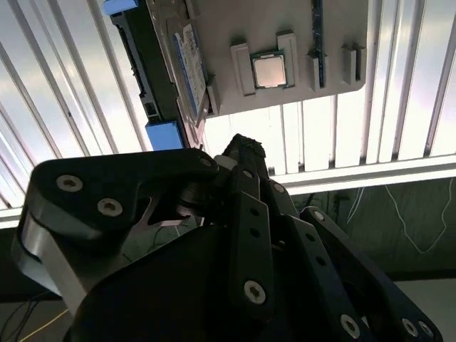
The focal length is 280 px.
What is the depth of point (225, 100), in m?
0.321
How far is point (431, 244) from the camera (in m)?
1.577
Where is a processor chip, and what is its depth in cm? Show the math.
Position in the image: (268, 65)
Opposite edges: (267, 54), (270, 86)
Size in pixels = sqrt((270 - 267)^2 + (86 - 54)^2) = 32 px
Actual size: about 3.3 cm
Depth = focal length * actual size / size in pixels = 280 * 3.3 / 32 = 28.9 cm
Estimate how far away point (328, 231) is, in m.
0.110
